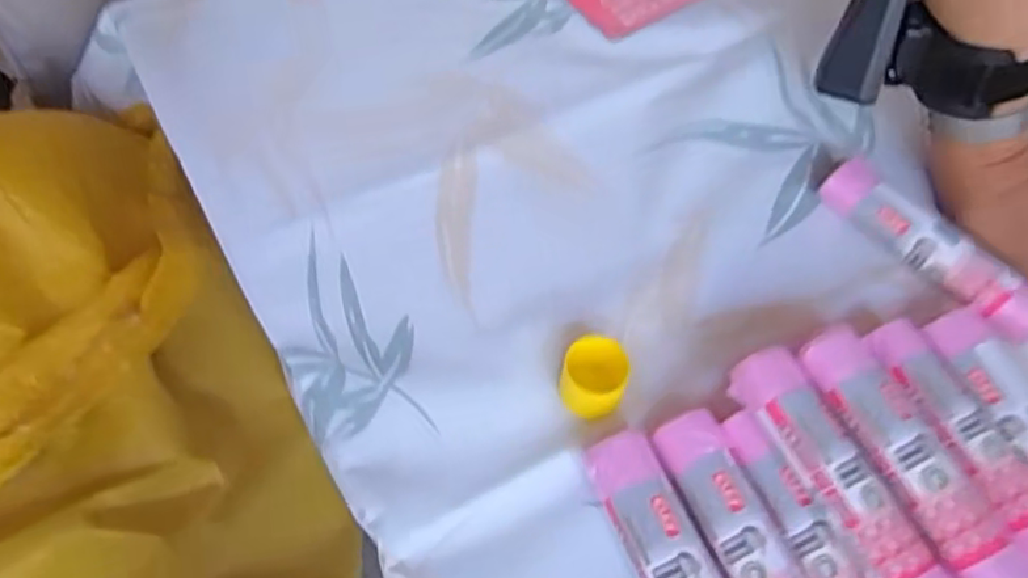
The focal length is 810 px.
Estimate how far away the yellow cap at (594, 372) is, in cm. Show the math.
Edge pixels: (594, 333), (594, 422)
Physical span: about 4.0 cm
Span in pixels = 422 - 333 = 89 px
Depth = focal length * physical span / span in pixels = 810 * 4.0 / 89 = 36.4 cm
